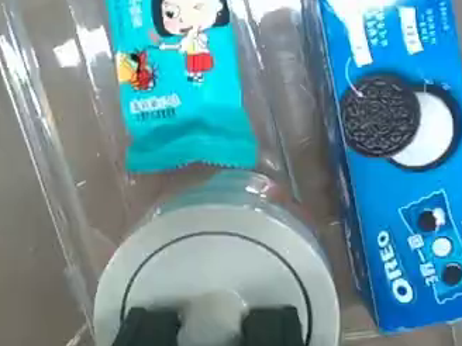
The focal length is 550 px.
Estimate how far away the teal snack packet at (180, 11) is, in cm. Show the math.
Actual span ≈ 4.4 cm
Opposite edges: (110, 20), (227, 6)
Span in the image = √((227 - 110)² + (20 - 6)²) = 118 px
Distance from the camera = focal length × actual span / span in the image = 550 × 4.4 / 118 = 20.5 cm
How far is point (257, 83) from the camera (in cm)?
33.0
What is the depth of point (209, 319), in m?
0.157
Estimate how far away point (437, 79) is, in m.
0.252
